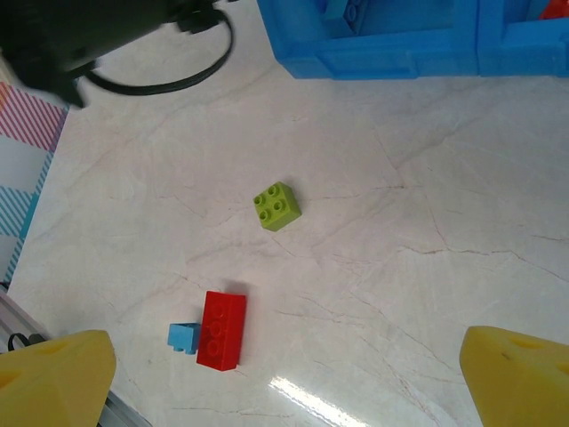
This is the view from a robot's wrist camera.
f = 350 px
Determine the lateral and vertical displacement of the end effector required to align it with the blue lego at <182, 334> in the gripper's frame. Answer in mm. 90 mm left and 161 mm down.
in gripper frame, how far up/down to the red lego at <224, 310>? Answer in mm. 138 mm down.
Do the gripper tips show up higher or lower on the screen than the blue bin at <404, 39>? Lower.
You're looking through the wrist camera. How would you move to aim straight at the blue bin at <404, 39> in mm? 79 mm right and 75 mm up.
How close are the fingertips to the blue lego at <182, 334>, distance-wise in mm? 248 mm.
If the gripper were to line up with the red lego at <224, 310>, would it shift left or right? Left.
